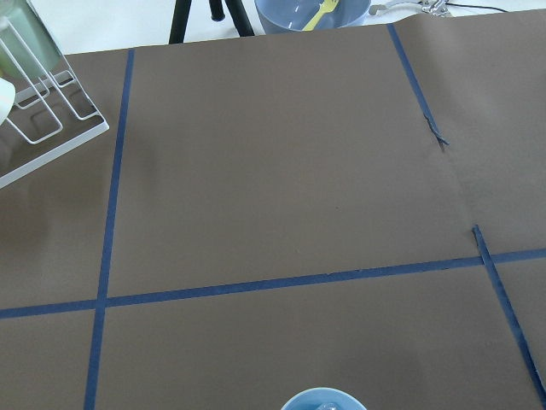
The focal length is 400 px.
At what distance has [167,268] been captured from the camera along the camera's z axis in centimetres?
42.1

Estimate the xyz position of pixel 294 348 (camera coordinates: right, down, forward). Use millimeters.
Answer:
(20, 134, 375)

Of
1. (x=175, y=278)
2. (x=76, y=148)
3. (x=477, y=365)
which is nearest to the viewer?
(x=477, y=365)

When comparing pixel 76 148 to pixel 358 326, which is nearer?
pixel 358 326

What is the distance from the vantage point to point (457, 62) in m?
0.562

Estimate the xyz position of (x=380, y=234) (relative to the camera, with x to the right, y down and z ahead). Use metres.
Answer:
(0.117, 0.030, 0.432)

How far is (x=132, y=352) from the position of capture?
1.241 ft

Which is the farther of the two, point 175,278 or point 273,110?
point 273,110

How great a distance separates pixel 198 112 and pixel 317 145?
16.8cm

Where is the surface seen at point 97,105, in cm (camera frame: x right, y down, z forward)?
(-24.1, -14.0, 54.5)

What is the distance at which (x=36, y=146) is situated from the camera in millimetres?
507

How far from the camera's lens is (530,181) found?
0.459m

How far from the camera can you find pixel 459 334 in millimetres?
375

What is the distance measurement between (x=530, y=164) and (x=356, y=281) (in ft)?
0.862

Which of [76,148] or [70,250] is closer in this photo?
[70,250]

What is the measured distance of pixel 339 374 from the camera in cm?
36.2

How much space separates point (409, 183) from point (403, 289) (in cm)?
13.1

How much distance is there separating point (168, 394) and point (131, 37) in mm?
676

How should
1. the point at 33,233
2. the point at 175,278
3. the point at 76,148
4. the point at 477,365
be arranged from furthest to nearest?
the point at 76,148 → the point at 33,233 → the point at 175,278 → the point at 477,365

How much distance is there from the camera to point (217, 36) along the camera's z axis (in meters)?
0.731

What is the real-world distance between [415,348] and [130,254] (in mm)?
305

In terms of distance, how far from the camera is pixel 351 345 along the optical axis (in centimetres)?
37.4

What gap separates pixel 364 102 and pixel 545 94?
241 mm
